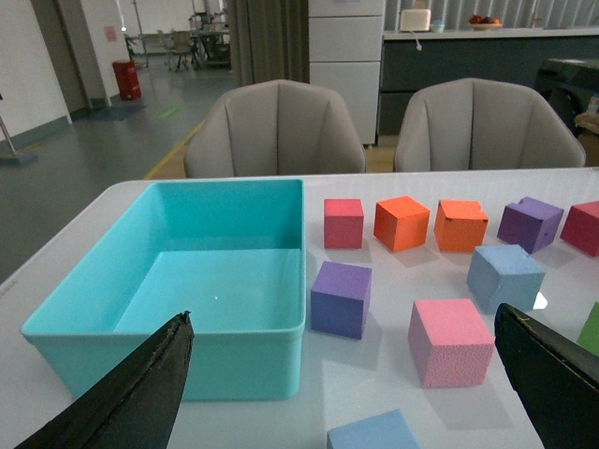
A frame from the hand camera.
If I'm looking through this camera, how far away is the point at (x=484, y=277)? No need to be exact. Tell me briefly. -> The point at (x=484, y=277) appears at a camera distance of 18 in.
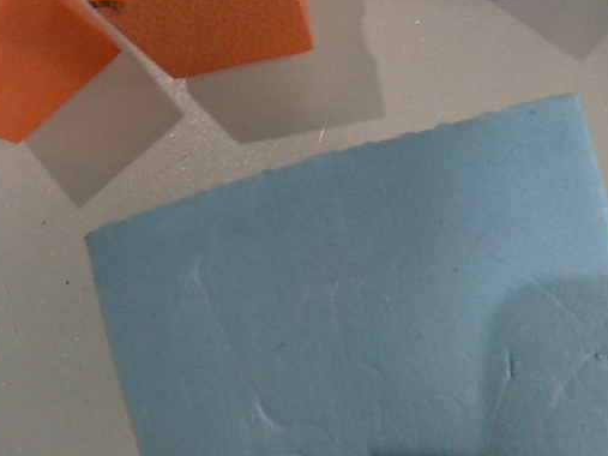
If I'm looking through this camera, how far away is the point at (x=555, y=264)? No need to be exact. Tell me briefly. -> The point at (x=555, y=264) appears at a camera distance of 2 in.
